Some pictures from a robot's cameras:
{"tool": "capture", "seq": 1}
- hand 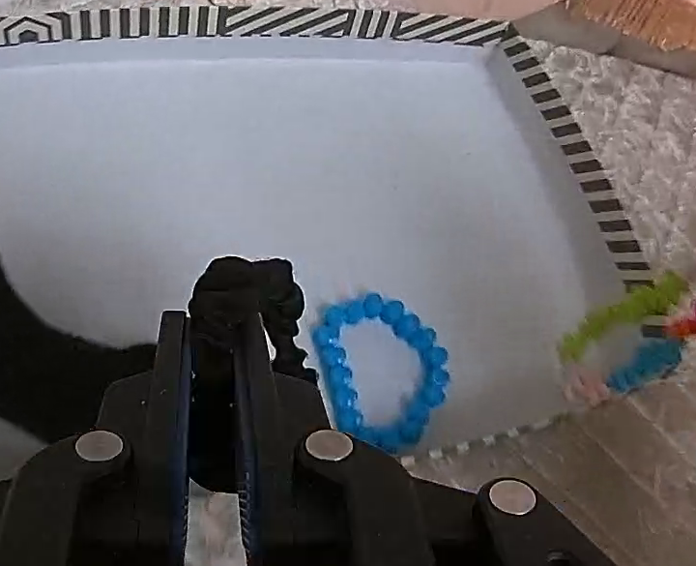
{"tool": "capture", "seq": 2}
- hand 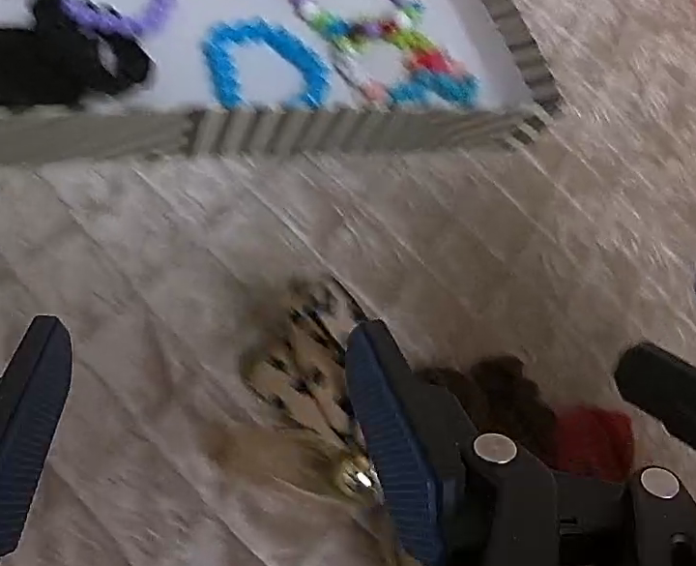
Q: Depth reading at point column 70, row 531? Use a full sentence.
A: The camera is separated from point column 70, row 531 by 15.9 centimeters.
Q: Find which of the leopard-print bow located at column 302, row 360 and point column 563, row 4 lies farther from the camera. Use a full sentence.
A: Of the leopard-print bow located at column 302, row 360 and point column 563, row 4, the one with the larger depth is point column 563, row 4.
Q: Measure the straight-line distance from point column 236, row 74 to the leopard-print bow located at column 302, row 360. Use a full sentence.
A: Measured in 3D, the distance from point column 236, row 74 to the leopard-print bow located at column 302, row 360 is 13.3 centimeters.
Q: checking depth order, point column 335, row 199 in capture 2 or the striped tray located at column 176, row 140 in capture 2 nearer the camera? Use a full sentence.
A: Of point column 335, row 199 in capture 2 and the striped tray located at column 176, row 140 in capture 2, the shallower in depth is the striped tray located at column 176, row 140 in capture 2.
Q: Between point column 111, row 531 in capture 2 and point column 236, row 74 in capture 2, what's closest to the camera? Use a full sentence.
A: Point column 111, row 531 in capture 2 and point column 236, row 74 in capture 2 differ in depth, and the closer of them is point column 111, row 531 in capture 2.
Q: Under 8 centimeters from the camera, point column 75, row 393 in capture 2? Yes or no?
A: No
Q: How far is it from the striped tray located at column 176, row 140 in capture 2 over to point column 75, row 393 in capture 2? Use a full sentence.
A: From the striped tray located at column 176, row 140 in capture 2 to point column 75, row 393 in capture 2 it is 10.1 centimeters.
